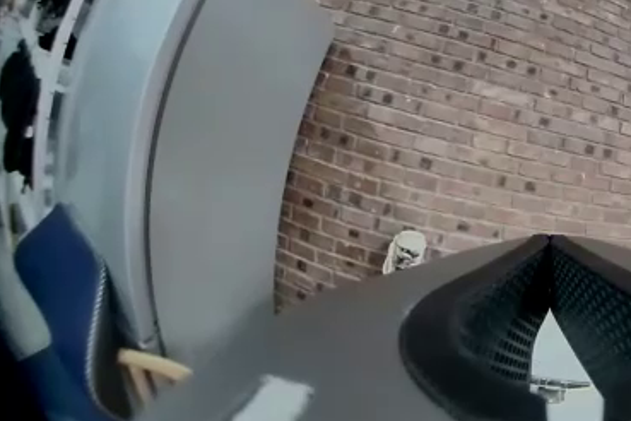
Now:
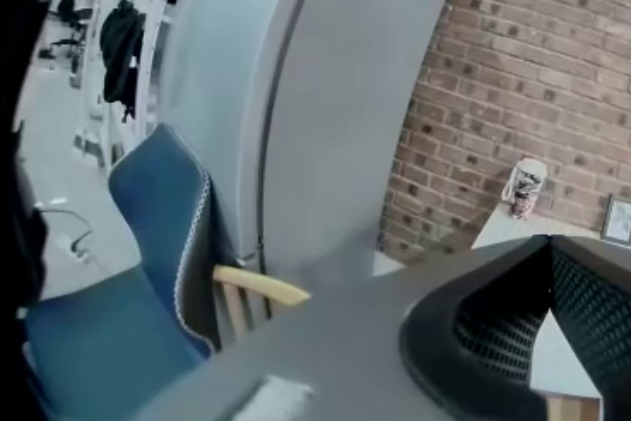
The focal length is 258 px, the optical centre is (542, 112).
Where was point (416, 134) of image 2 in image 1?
[298, 208]
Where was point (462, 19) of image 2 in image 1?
[338, 87]
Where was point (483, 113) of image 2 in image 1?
[360, 185]
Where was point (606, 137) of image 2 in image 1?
[487, 201]
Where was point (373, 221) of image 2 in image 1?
[266, 298]
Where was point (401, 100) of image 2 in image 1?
[278, 174]
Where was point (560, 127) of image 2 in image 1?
[439, 195]
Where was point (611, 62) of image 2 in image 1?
[487, 125]
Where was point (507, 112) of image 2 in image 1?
[384, 182]
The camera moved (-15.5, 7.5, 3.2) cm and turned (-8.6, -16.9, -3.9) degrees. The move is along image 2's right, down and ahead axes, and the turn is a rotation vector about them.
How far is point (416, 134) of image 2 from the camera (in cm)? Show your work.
Match in image 1: (298, 208)
Lens distortion: too large to triangulate
Depth by eye ≈ 82.9 cm
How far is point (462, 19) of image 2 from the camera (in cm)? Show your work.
Match in image 1: (338, 87)
Lens distortion: too large to triangulate
Depth by eye ≈ 83.1 cm
